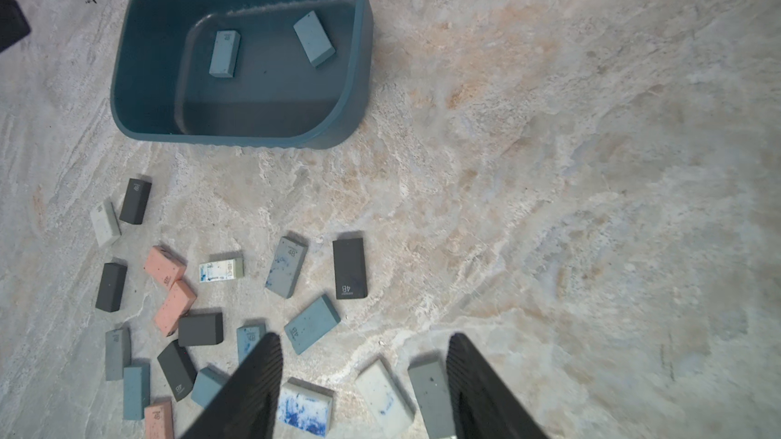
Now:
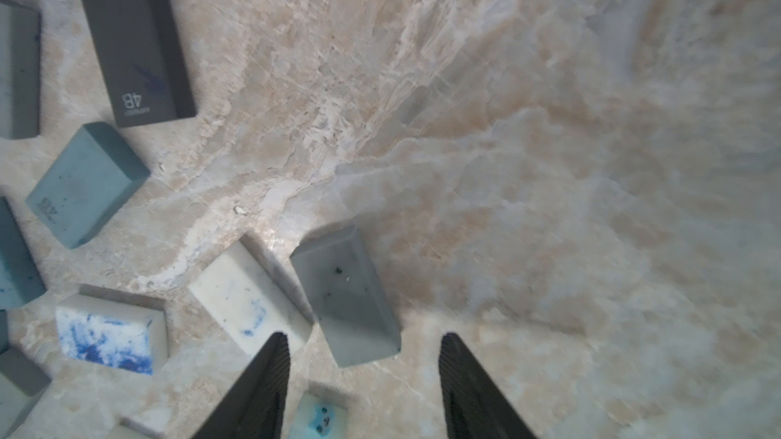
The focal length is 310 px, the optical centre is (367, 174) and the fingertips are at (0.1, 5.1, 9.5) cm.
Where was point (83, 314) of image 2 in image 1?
[294, 393]
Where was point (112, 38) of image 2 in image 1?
[342, 264]
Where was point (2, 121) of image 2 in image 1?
[285, 290]
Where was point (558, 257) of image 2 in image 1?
[541, 385]
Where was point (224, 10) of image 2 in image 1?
[385, 254]
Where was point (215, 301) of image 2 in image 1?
[367, 392]
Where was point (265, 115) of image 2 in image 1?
[398, 298]
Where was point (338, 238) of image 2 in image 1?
[430, 363]
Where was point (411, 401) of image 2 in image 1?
out of view
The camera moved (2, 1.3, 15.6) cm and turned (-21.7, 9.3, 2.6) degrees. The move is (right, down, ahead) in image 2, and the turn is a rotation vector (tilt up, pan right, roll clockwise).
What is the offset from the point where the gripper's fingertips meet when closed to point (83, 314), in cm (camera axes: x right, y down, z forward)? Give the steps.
Match in image 1: (294, 393)
Lens distortion: small
With the camera's turn undone = (294, 393) rotated by (21.7, -9.3, -2.6) degrees = (262, 258)
Parallax in x = 262 − 83 = 179 px
Pixels from centre = 262 − 367 = -105 px
Depth = (focal length × move right − pixels from centre × move ahead) ÷ parallax = (310 × 2 − (-105) × 15.6) ÷ 179 = (620 − (-1638)) ÷ 179 = 2258 ÷ 179 = 12.6 cm
Right of the camera ≈ -11.5 cm
Down from the camera ≈ 5.3 cm
Offset = (right, down, depth) − fingertips = (-11.5, 5.3, 12.6) − (0.1, 5.1, 9.5) = (-11.6, 0.2, 3.1) cm
If I closed now, would that point be between the fingertips? no
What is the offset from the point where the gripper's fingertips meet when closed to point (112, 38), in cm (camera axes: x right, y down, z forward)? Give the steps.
Match in image 1: (342, 264)
Lens distortion: small
With the camera's turn undone = (342, 264) rotated by (21.7, -9.3, -2.6) degrees = (293, 147)
Parallax in x = 293 − 112 = 181 px
Pixels from centre = 293 − 367 = -74 px
Depth = (focal length × move right − pixels from centre × move ahead) ÷ parallax = (310 × 2 − (-74) × 15.6) ÷ 181 = (620 − (-1154.4)) ÷ 181 = 1774.4 ÷ 181 = 9.8 cm
Right of the camera ≈ -8.0 cm
Down from the camera ≈ -4.0 cm
Offset = (right, down, depth) − fingertips = (-8.0, -4.0, 9.8) − (0.1, 5.1, 9.5) = (-8.1, -9.1, 0.3) cm
If I closed now, would that point be between the fingertips? no
